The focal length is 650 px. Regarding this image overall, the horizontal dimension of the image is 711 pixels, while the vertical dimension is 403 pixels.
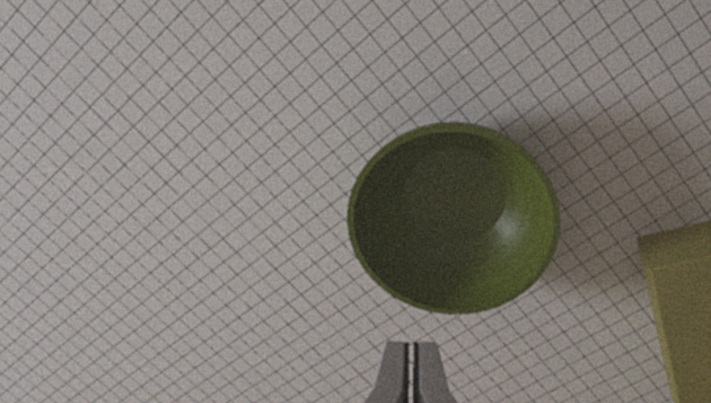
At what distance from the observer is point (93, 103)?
1.098ft

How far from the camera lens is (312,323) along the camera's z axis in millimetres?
370

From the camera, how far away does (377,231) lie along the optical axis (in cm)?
31.6

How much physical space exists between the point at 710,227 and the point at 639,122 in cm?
6.2

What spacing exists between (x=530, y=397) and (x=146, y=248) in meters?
0.23

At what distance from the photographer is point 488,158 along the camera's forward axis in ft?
1.00

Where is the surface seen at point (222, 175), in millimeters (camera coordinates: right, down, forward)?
(-67, -13, 339)

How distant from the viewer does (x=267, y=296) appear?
367mm

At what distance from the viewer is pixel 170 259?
368 mm

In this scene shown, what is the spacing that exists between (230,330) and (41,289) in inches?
4.52

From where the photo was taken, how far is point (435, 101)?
0.993 ft

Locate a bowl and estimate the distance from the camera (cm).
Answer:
(454, 218), 32.2 cm

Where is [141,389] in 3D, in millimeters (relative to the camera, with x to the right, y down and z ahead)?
(-135, 119, 416)

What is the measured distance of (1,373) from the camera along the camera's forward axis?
431 millimetres
